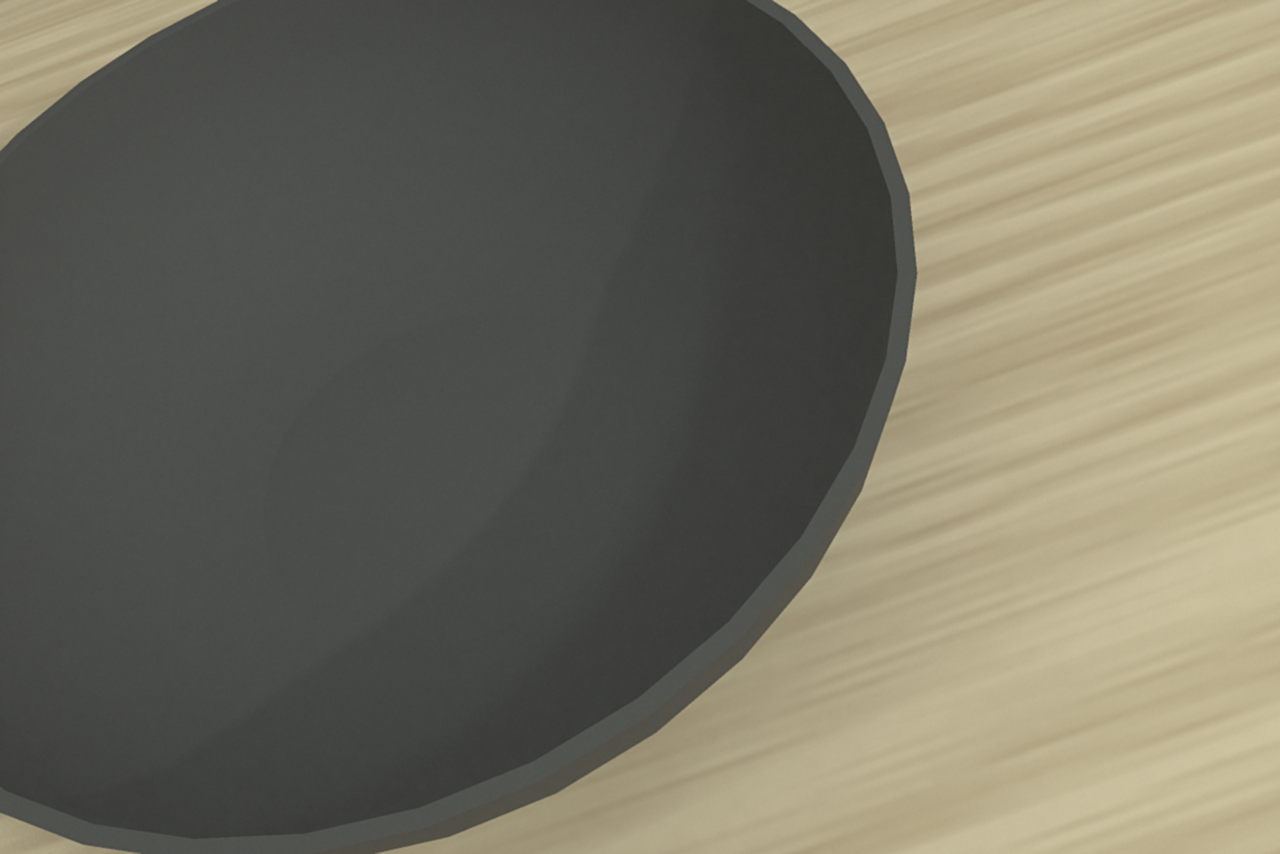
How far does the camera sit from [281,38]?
0.312 m

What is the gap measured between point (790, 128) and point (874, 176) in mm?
34

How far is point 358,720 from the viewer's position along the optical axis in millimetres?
262

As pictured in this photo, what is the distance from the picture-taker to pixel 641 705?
0.647 feet

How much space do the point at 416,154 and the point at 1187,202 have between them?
0.530 feet

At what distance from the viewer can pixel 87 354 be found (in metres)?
0.304

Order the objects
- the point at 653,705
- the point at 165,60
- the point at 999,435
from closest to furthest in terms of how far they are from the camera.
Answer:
1. the point at 653,705
2. the point at 999,435
3. the point at 165,60

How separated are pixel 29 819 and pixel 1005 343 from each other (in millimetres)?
190

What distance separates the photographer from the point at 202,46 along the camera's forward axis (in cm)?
30.8

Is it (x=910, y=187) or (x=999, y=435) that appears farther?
(x=910, y=187)

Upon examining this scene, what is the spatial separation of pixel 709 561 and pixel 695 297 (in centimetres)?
6.2

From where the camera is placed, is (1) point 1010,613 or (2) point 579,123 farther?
(2) point 579,123

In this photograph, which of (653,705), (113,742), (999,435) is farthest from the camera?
(999,435)

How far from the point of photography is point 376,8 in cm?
31.1

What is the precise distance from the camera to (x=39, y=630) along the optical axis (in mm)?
266

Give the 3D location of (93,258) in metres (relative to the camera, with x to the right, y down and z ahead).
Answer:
(-0.114, -0.035, 0.308)

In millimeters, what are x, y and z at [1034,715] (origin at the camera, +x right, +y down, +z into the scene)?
(65, 48, 244)

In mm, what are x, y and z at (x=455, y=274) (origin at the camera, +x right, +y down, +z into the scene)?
(-40, -33, 321)

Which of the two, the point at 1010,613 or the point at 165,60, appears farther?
the point at 165,60

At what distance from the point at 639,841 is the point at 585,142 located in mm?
145

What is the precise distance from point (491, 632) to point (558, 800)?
1.34 inches

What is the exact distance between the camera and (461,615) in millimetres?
274

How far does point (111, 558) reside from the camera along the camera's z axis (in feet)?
0.938
